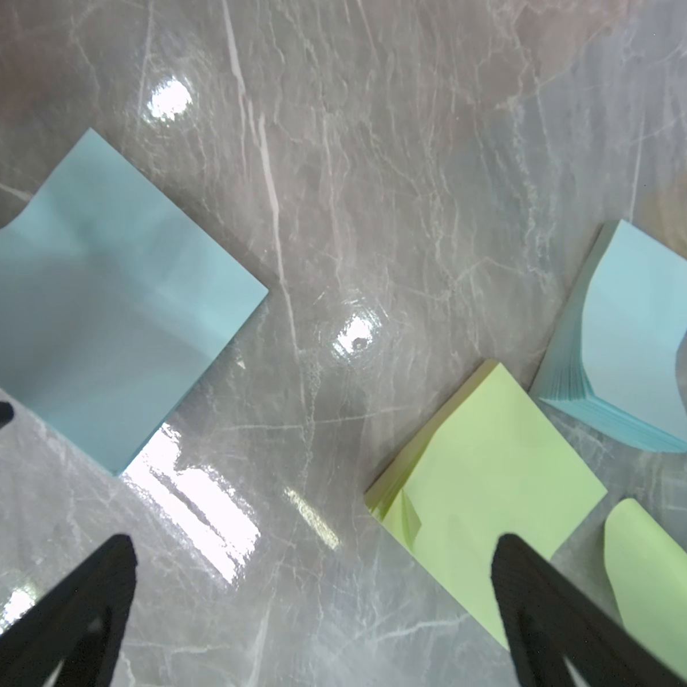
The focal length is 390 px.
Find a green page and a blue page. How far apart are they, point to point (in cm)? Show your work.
Green page: pixel (492, 476), depth ≈ 15.7 cm
Blue page: pixel (149, 292), depth ≈ 13.9 cm
Offset across the image ≈ 14.9 cm
Depth offset = 15.7 − 13.9 = 1.8 cm
Distance = √(offset across the image² + depth offset²) = √(14.9² + 1.8²) = 15.0 cm
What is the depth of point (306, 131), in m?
0.15
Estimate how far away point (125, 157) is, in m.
0.14
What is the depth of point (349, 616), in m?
0.17
